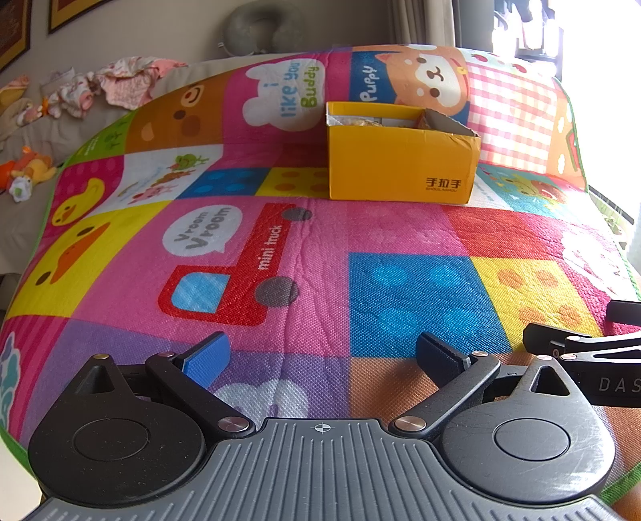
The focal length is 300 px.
farther from camera: the grey neck pillow at [261, 28] or the colourful cartoon mat at [280, 249]?
A. the colourful cartoon mat B. the grey neck pillow
B. the grey neck pillow
From the camera, how far is the surface at [381, 61]?
A. 0.156 meters B. 0.098 meters C. 0.249 meters D. 0.395 meters
D. 0.395 meters
If I'm looking through this camera, how far away is the surface at [316, 28]?
A. 1.252 meters B. 0.859 meters
B. 0.859 meters
depth from camera for the yellow cardboard box at [400, 160]
A. 1.212 meters B. 0.277 meters C. 0.133 meters D. 0.580 meters
B. 0.277 meters
Depth to the surface at [139, 128], please.
A. 0.607 meters B. 0.423 meters
B. 0.423 meters
